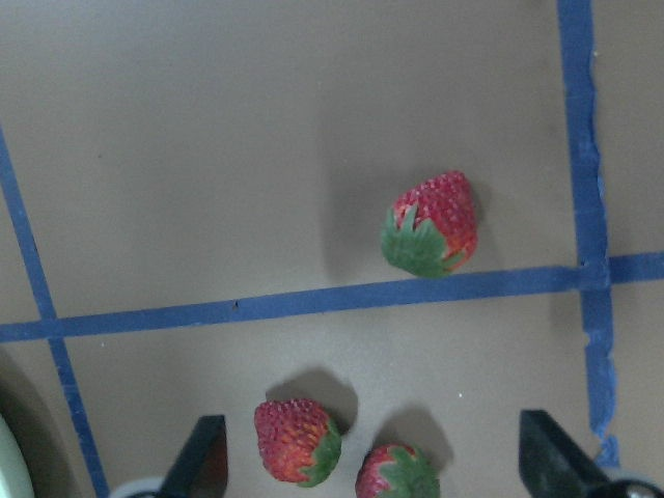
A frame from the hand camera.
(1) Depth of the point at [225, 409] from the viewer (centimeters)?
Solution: 21.9 centimeters.
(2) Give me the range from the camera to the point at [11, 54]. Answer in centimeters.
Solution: 20.3 centimeters.
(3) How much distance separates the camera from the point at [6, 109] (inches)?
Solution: 8.3 inches.
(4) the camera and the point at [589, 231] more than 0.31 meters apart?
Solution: No.
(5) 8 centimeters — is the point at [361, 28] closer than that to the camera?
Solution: No.
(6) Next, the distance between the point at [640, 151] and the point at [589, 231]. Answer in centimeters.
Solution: 2.9 centimeters.
